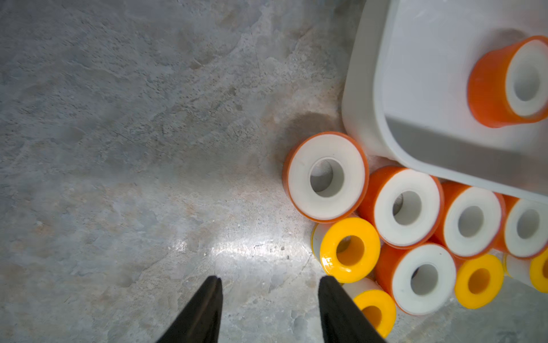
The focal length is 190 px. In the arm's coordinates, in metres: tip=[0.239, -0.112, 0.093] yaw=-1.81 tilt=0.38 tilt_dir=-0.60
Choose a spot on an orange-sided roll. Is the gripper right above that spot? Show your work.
Orange-sided roll: at (406, 229)
Going straight down, the gripper lands at: (257, 219)
Gap right in the picture ~ 0.141 m
Gap up in the picture ~ -0.009 m
Picture right, in the arm's axes = (cos(yaw), sin(yaw)) = (cos(-1.81), sin(-1.81)) = (-0.237, -0.972)
Picture up, in the arm's axes = (-sin(yaw), cos(yaw)) = (0.972, -0.237)
Move = gap right * picture right + gap up * picture up = 0.141 * (-0.237, -0.972) + (-0.009) * (0.972, -0.237) = (-0.042, -0.135) m
Goal = tip + move = (0.239, -0.112) + (-0.042, -0.135) = (0.197, -0.247) m
Length of the move = sqrt((-0.042)**2 + (-0.135)**2) = 0.141 m
Lined up (within 0.02 m)? 0.141 >= 0.02, so no
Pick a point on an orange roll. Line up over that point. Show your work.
Orange roll: at (474, 213)
Going straight down, the gripper lands at: (257, 219)
Gap right in the picture ~ 0.220 m
Gap up in the picture ~ 0.002 m
Picture right, in the arm's axes = (cos(yaw), sin(yaw)) = (cos(-1.81), sin(-1.81)) = (-0.237, -0.972)
Picture up, in the arm's axes = (-sin(yaw), cos(yaw)) = (0.972, -0.237)
Move = gap right * picture right + gap up * picture up = 0.220 * (-0.237, -0.972) + 0.002 * (0.972, -0.237) = (-0.050, -0.214) m
Goal = tip + move = (0.239, -0.112) + (-0.050, -0.214) = (0.189, -0.326) m
Length of the move = sqrt((-0.050)**2 + (-0.214)**2) = 0.220 m
Lined up before moving (within 0.02 m)? 0.220 >= 0.02, so no
